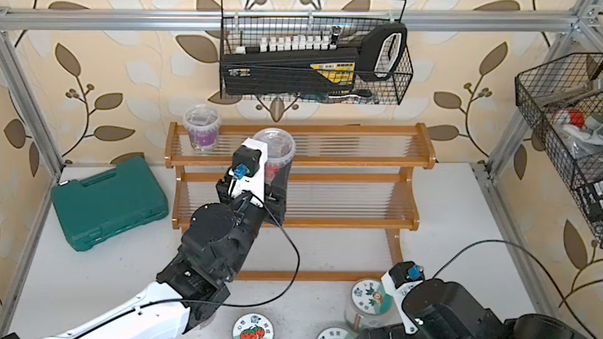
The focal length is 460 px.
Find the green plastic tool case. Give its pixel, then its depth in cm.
(98, 209), 110.4 cm
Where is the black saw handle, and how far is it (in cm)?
(376, 35), 84.0 cm
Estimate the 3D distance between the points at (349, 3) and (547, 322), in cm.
70.8
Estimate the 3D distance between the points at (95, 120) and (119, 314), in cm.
75.7
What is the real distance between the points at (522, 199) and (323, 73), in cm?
69.1
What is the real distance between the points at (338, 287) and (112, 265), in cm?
51.5
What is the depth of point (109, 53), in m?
1.01
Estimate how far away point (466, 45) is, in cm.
98.6
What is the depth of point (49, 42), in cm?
99.6
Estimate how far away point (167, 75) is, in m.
1.05
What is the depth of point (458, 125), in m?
1.17
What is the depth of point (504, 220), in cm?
114.9
